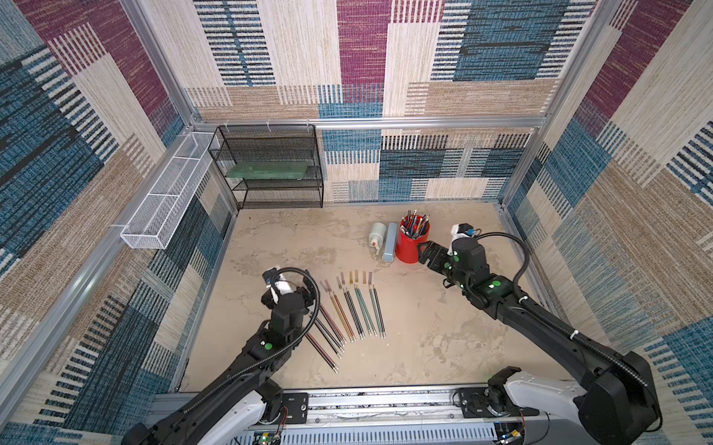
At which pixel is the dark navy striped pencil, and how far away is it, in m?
(362, 336), 0.870 m
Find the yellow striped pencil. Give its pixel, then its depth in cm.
(351, 338), 86.2 cm
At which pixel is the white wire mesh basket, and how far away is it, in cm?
(152, 226), 71.3 cm
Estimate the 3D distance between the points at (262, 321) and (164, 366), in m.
0.44
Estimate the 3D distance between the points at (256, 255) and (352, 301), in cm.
41.7
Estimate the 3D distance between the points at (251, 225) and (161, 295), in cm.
44.2
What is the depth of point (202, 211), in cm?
102.9
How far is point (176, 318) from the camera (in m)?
0.87
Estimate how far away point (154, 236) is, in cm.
63.8
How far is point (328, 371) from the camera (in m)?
0.81
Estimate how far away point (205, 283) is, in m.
1.04
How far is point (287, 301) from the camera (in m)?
0.61
